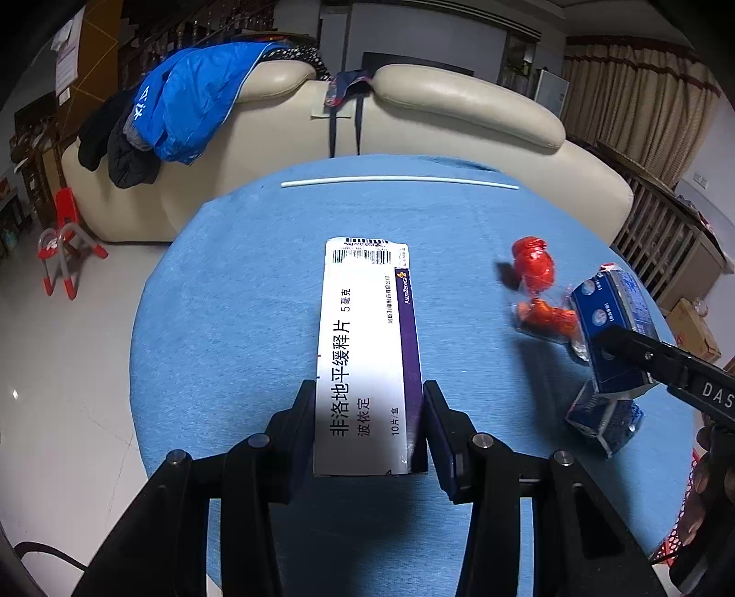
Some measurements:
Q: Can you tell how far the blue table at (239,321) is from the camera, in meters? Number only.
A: 0.233
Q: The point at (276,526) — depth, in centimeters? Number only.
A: 13.0
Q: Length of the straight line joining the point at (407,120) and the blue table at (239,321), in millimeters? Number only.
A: 640
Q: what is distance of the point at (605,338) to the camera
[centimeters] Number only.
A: 12.9
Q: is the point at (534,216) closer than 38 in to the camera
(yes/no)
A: Yes
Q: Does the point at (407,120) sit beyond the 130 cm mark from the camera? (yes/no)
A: No
